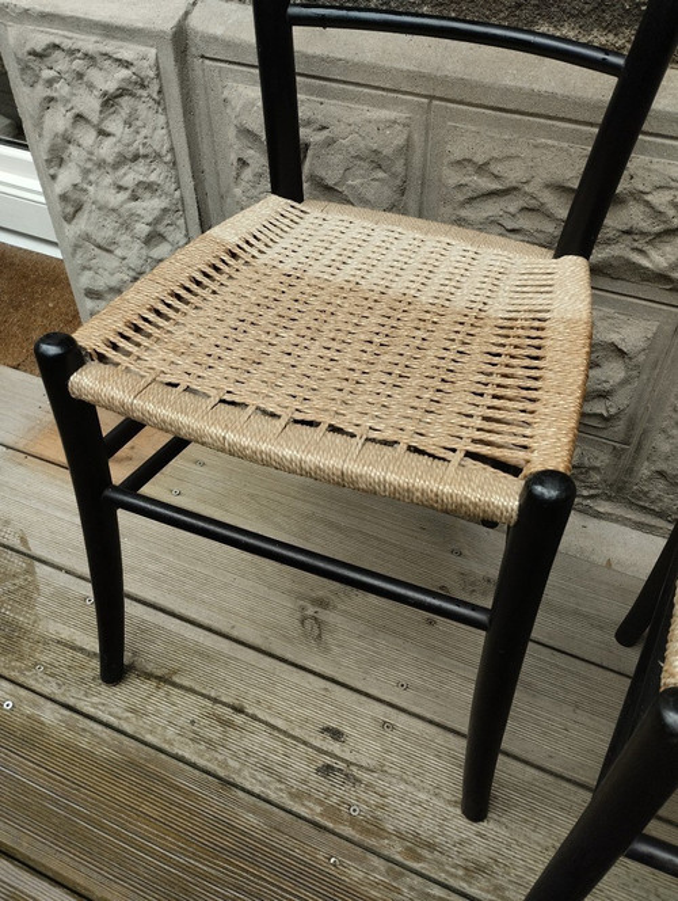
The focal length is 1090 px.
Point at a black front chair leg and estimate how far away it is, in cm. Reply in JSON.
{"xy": [87, 493], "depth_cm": 113.3}
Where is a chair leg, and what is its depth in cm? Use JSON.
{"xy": [513, 628], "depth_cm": 99.7}
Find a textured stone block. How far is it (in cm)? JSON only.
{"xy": [103, 156], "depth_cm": 158.4}
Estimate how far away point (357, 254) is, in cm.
125.6
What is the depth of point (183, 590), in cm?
149.2
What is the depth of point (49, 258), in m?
2.129
